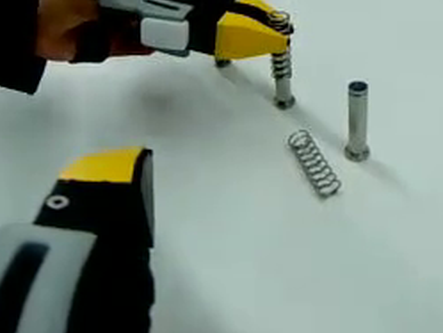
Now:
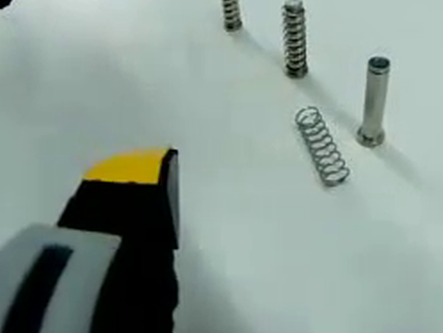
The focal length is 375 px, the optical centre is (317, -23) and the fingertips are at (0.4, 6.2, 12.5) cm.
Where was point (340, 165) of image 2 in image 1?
[332, 178]
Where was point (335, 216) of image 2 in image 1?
[329, 227]
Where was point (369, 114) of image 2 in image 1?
[353, 133]
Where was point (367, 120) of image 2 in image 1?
[352, 138]
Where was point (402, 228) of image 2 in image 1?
[394, 235]
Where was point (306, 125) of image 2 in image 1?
[298, 146]
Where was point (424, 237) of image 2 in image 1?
[415, 243]
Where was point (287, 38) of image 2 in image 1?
[274, 71]
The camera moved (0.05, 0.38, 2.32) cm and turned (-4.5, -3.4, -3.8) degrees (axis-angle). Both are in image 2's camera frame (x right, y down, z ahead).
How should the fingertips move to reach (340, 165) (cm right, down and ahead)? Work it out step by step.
In image 1: (332, 178)
Lens distortion: too large to triangulate
Depth ≈ 17.9 cm
Right of the camera ≈ 1.2 cm
Down from the camera ≈ 9.9 cm
From the fingertips = (right, down, depth) - fingertips = (1.2, 9.9, 17.9) - (0.4, 6.2, 12.5) = (0.8, 3.7, 5.4) cm
Is that point where the fingertips would close? no
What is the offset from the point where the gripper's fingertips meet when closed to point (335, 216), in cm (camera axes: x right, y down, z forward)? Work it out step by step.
In image 1: (329, 227)
Lens distortion: too large to triangulate
Depth ≈ 15.8 cm
Right of the camera ≈ 0.9 cm
Down from the camera ≈ 11.8 cm
From the fingertips = (right, down, depth) - fingertips = (0.9, 11.8, 15.8) - (0.4, 6.2, 12.5) = (0.5, 5.6, 3.3) cm
Is that point where the fingertips would close? no
